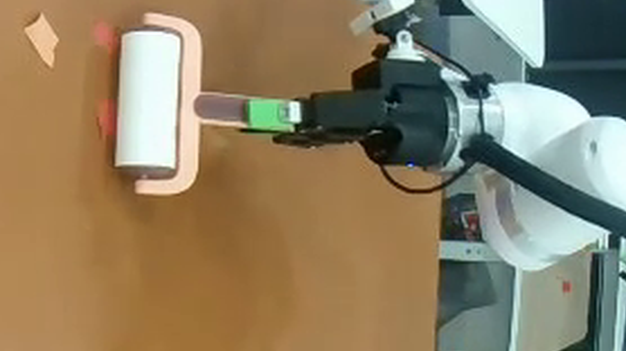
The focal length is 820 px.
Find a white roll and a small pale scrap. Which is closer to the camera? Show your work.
White roll: pixel (149, 57), depth ~ 58.0 cm
Small pale scrap: pixel (41, 32), depth ~ 52.3 cm
Compare the depths: 52.3 < 58.0
Answer: small pale scrap
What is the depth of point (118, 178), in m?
0.60
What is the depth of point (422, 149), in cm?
66.3
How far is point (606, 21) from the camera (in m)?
3.84
